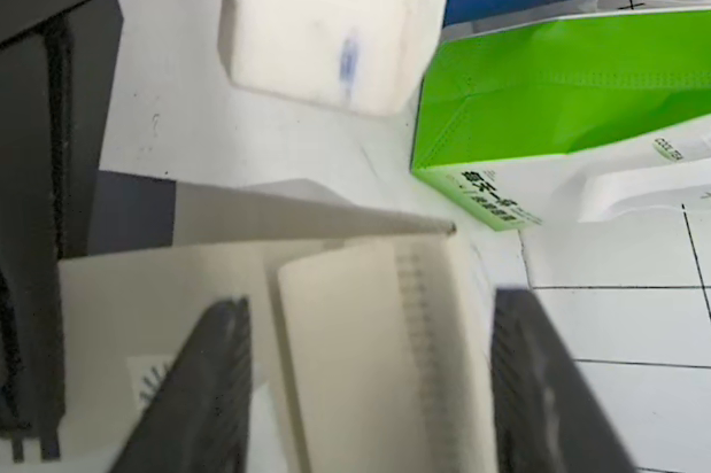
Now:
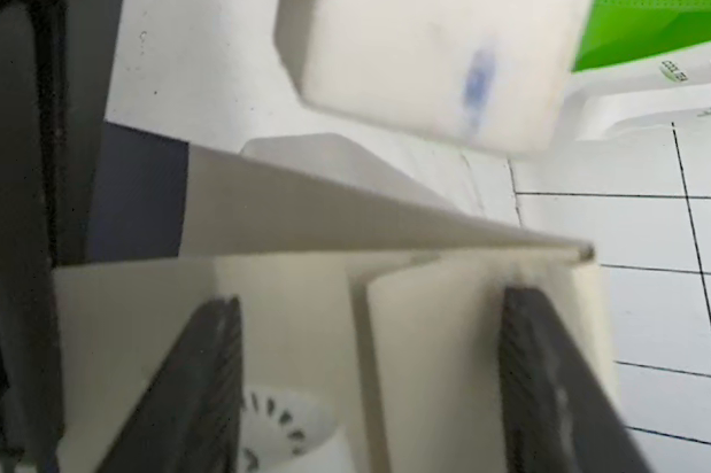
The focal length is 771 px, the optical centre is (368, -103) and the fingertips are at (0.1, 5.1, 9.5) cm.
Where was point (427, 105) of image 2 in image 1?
[315, 80]
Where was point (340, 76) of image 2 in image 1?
[255, 62]
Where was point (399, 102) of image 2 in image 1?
[296, 80]
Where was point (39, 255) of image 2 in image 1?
[48, 246]
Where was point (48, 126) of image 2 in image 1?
[58, 137]
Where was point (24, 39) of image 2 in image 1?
[41, 62]
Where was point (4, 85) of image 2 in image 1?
[25, 95]
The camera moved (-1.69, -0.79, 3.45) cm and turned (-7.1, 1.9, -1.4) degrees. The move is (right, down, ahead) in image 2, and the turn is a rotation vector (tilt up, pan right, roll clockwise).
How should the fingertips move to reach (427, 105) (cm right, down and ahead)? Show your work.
Same point in image 1: (315, 80)
Lens distortion: small
Without the rotation = (315, 80) rotated by (7.1, -1.9, 1.4) degrees = (287, -20)
Disparity in x = 287 − 427 = -140 px
Pixels from centre = 287 − 368 = -81 px
Depth = (focal length × move right − pixels from centre × move ahead) / disparity = (771 × (-1.69) − (-81) × 3.45) / (-140) = (-1302.99 − (-279.45)) / (-140) = -1023.54 / (-140) = 7.3 cm
Right of the camera ≈ 0.6 cm
Down from the camera ≈ 1.8 cm
From the fingertips = (right, down, depth) − fingertips = (0.6, 1.8, 7.3) − (0.1, 5.1, 9.5) = (0.5, -3.3, -2.2) cm
Is that point where the fingertips would close? no
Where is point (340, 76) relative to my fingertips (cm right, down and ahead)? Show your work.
Same point in image 1: (255, 62)
Lens distortion: small
Without the rotation = (255, 62) rotated by (7.1, -1.9, 1.4) degrees = (228, -38)
Disparity in y = -38 − 76 = -114 px
Pixels from centre = -38 − (-103) = 65 px
Depth = (focal length × move down − pixels from centre × move ahead) / disparity = (771 × (-0.79) − 65 × 3.45) / (-114) = (-609.09 − 224.25) / (-114) = -833.34 / (-114) = 7.3 cm
Right of the camera = (x − centre x) × depth / focal length = (340 − 368) × 7.3 / 771 = -0.3 cm
Down from the camera = (y − centre y) × depth / focal length = (76 − (-103)) × 7.3 / 771 = 1.7 cm
From the fingertips = (right, down, depth) − fingertips = (-0.3, 1.7, 7.3) − (0.1, 5.1, 9.5) = (-0.4, -3.4, -2.2) cm
Is that point where the fingertips would close? no
